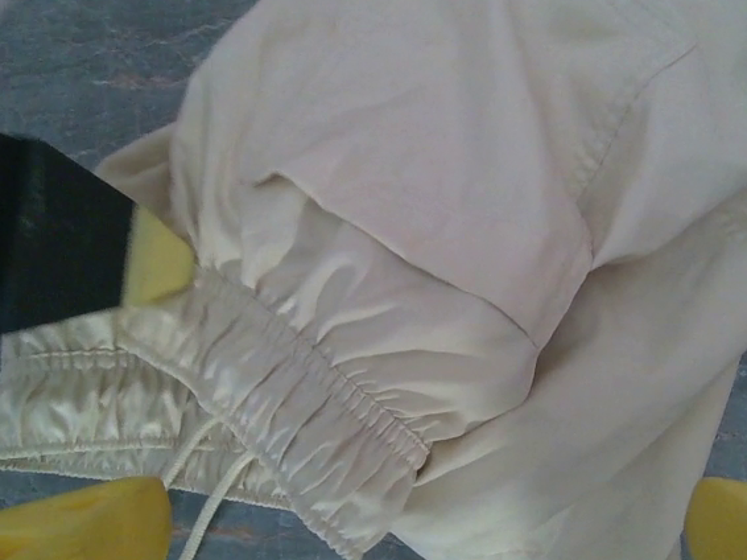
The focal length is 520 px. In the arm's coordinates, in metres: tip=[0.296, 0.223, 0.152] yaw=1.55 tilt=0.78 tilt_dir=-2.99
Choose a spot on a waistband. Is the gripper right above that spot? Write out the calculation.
Waistband: at (305, 392)
Where the gripper would land: (476, 487)
Gap right in the image ~ -0.061 m
Gap up in the image ~ 0.033 m
Image right, in the arm's axes = (cos(yaw), sin(yaw)) = (cos(1.55), sin(1.55)) = (0.021, 1.000)
Image up, in the arm's axes = (-sin(yaw), cos(yaw)) = (-1.000, 0.021)
Move = gap right * image right + gap up * image up = -0.061 * (0.021, 1.000) + 0.033 * (-1.000, 0.021) = (-0.034, -0.060) m
New position = tip + move = (0.296, 0.223) + (-0.034, -0.060) = (0.262, 0.163) m
Length of the move = sqrt((-0.034)**2 + (-0.060)**2) = 0.069 m
Lined up (within 0.02 m)? 0.069 >= 0.02, so no
